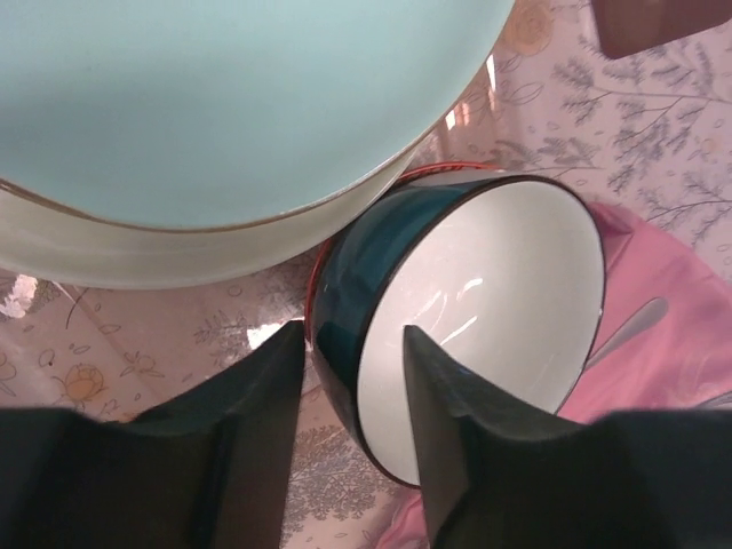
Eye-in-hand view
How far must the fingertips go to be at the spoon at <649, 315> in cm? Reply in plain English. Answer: The spoon at <649, 315> is 22.7 cm away.
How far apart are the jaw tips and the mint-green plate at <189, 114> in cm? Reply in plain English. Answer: Looks like 8.1 cm.
